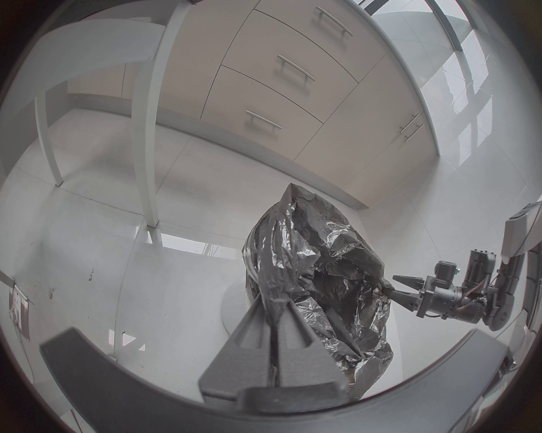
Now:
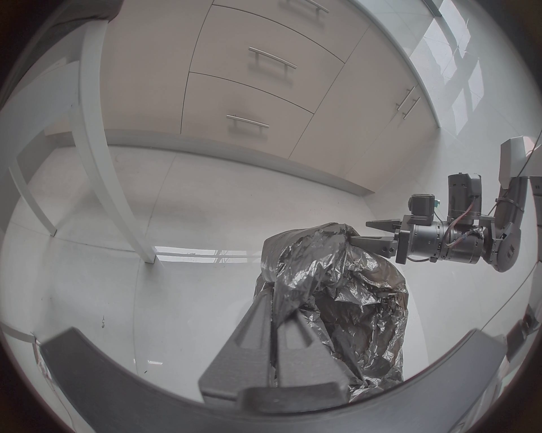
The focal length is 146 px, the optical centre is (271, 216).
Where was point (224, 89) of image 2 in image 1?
[249, 87]
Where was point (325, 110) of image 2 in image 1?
[334, 122]
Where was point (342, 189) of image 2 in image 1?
[338, 200]
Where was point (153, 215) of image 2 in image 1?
[162, 186]
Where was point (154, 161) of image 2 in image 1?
[169, 140]
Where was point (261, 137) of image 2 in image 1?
[272, 136]
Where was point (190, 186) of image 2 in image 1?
[200, 168]
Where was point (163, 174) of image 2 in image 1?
[176, 152]
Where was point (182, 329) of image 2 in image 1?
[171, 294]
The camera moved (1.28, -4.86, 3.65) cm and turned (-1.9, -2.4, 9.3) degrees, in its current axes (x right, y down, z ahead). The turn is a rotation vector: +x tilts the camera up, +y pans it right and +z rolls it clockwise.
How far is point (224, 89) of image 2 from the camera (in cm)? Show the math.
Match in image 1: (249, 87)
Lens distortion: too large to triangulate
Depth by eye ~ 35.5 cm
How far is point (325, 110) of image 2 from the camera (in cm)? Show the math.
Match in image 1: (334, 122)
Lens distortion: too large to triangulate
Depth by eye ~ 45.8 cm
